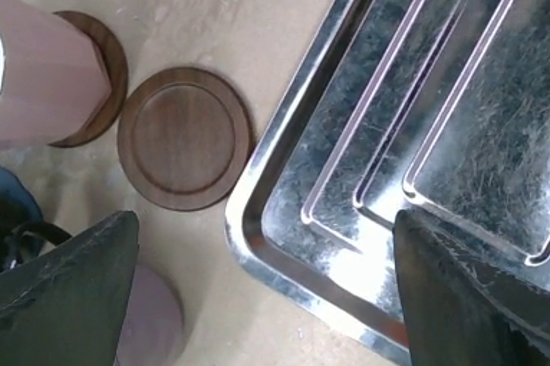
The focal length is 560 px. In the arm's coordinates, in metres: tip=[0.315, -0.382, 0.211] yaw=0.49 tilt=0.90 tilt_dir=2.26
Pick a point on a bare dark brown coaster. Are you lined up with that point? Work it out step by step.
Bare dark brown coaster: at (184, 137)
Spot straight below the gripper: (354, 185)
Gap right in the image ≈ -0.105 m
Gap up in the image ≈ 0.029 m
Image right, in the arm's axes = (cos(yaw), sin(yaw)) = (cos(0.49), sin(0.49)) = (0.882, 0.471)
Image up, in the arm's axes = (-sin(yaw), cos(yaw)) = (-0.471, 0.882)
Move = gap right × image right + gap up × image up = -0.105 × (0.882, 0.471) + 0.029 × (-0.471, 0.882) = (-0.106, -0.024) m
Target = tip + move = (0.315, -0.382) + (-0.106, -0.024) = (0.209, -0.406) m
Distance to move = √((-0.106)² + (-0.024)²) = 0.109 m
Lined up (within 0.02 m)? 0.109 ≥ 0.02, so no
